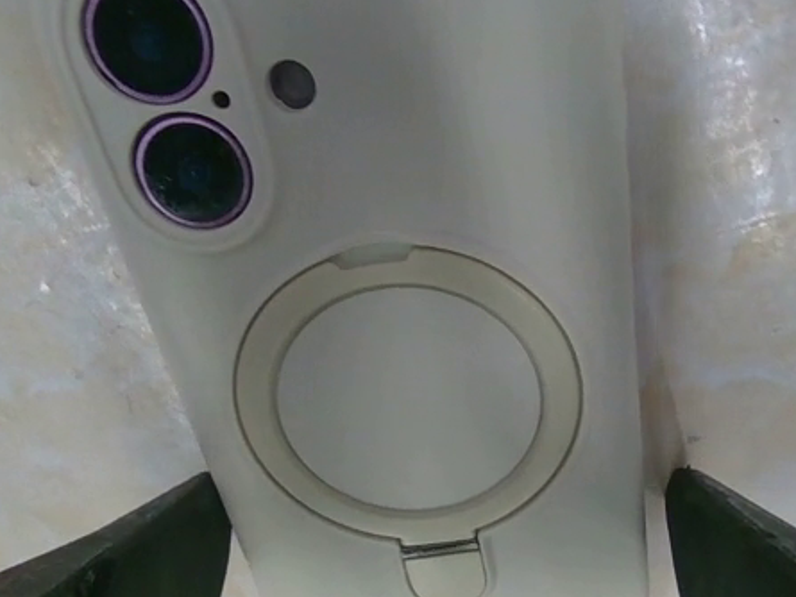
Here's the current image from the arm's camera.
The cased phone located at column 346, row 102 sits 0.074 metres from the gripper's fingertips.
